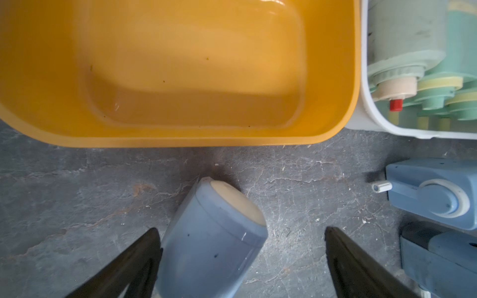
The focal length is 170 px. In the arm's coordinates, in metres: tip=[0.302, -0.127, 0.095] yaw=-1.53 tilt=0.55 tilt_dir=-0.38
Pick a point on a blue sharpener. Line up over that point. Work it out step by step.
Blue sharpener: pixel (206, 244)
Where the gripper would land: (240, 238)
Offset right in the image ≈ -0.019 m
Offset up in the image ≈ 0.001 m
Image right, in the arm's axes = (cos(yaw), sin(yaw)) = (cos(-1.53), sin(-1.53)) = (0.041, -0.999)
Image up, in the arm's axes = (-sin(yaw), cos(yaw)) = (0.999, 0.041)
Move = offset right · image right + offset up · image up = -0.019 · (0.041, -0.999) + 0.001 · (0.999, 0.041) = (0.000, 0.019) m
Target = tip + move = (0.302, -0.127) + (0.000, 0.019) = (0.302, -0.108) m
Distance to move = √(0.000² + 0.019²) = 0.019 m
Lined up before the move (within 0.02 m)? 0.019 < 0.02, so yes
